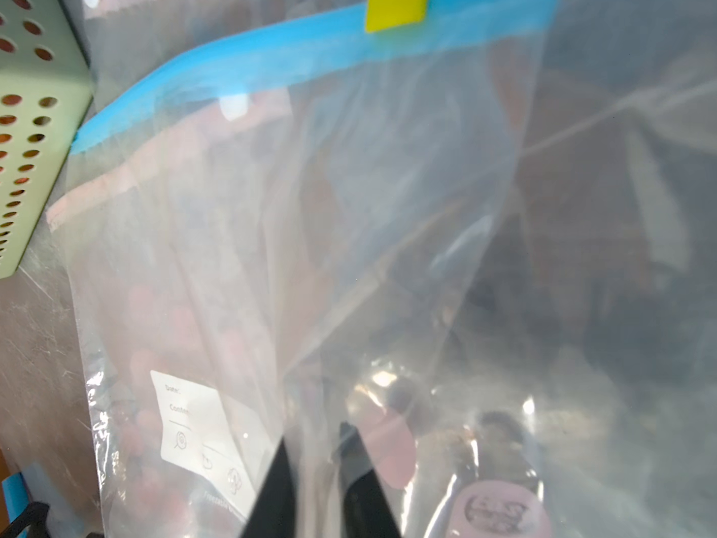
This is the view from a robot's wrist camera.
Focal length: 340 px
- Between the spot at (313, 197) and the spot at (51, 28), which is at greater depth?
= spot at (51, 28)
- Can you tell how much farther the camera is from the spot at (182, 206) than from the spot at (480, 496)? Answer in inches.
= 1.1
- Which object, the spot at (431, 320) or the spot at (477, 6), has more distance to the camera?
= spot at (431, 320)
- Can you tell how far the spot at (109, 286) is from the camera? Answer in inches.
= 8.0
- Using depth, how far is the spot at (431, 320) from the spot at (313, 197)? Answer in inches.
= 2.1
